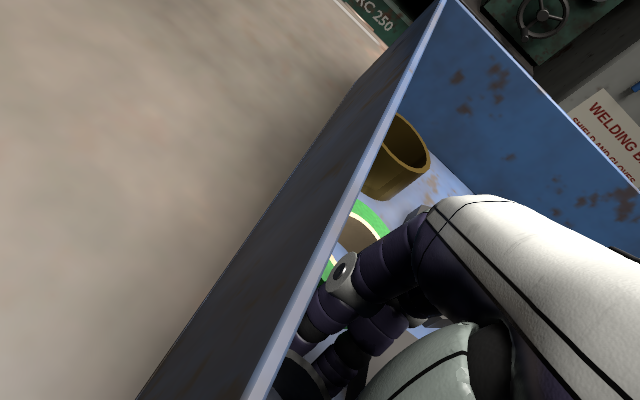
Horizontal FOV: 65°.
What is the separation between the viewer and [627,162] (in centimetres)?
181.9

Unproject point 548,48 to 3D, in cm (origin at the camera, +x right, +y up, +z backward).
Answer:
(72.0, 47.7, -159.3)

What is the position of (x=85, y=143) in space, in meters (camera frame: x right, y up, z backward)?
(-0.091, 0.022, -0.196)

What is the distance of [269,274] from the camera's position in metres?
0.129

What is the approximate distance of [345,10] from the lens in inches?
17.23

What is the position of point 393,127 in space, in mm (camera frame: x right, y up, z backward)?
(45, 45, -312)

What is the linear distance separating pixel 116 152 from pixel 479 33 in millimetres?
236

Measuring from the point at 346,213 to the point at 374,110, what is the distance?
0.249 ft

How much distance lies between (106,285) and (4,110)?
75mm

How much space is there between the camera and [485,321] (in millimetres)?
89

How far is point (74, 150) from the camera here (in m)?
0.192

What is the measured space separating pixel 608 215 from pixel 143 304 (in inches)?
12.92

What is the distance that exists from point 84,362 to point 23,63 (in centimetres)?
12.1

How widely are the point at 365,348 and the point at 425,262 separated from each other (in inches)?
2.80

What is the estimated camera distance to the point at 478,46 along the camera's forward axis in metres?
0.327

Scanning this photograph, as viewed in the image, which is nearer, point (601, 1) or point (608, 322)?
point (608, 322)

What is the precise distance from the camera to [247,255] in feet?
0.598

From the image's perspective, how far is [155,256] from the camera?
189mm

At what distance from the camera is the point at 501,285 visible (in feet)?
0.281

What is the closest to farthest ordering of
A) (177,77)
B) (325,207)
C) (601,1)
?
(325,207) < (177,77) < (601,1)

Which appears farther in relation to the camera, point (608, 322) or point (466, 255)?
point (466, 255)

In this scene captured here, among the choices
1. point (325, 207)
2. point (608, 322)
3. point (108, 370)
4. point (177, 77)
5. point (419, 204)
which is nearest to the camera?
point (608, 322)

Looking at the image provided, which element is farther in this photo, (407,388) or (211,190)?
(211,190)
